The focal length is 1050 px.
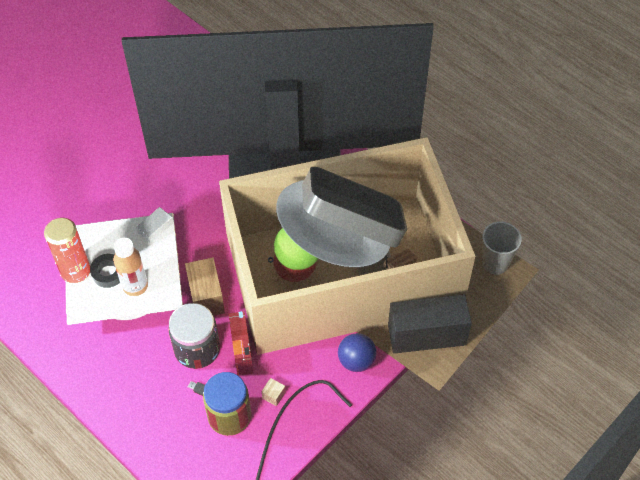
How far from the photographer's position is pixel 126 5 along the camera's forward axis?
2294mm

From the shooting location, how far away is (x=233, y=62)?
1760mm

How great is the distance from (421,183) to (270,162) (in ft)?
0.930

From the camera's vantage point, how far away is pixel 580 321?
254.8cm

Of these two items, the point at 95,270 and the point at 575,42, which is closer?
the point at 95,270

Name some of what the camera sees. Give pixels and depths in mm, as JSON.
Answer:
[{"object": "can", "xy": [67, 250], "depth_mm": 1731}, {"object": "bottle", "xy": [130, 268], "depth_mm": 1732}]

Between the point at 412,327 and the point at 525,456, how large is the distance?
2.476 feet

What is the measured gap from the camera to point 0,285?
1907 millimetres

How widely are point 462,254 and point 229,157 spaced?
55.1 centimetres

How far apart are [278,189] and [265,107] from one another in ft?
0.484

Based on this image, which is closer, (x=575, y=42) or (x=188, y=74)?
(x=188, y=74)

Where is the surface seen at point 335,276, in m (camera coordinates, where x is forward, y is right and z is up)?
(1.910, 0.028, -0.067)

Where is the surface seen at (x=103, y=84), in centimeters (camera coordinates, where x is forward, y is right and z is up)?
(217.0, -44.9, 32.2)

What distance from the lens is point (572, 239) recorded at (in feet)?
8.785

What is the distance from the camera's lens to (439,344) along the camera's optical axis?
1819 mm

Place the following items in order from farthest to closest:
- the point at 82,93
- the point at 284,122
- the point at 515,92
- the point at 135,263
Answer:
1. the point at 515,92
2. the point at 82,93
3. the point at 284,122
4. the point at 135,263

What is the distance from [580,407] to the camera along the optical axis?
242.5 centimetres

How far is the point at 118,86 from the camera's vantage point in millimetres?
2166
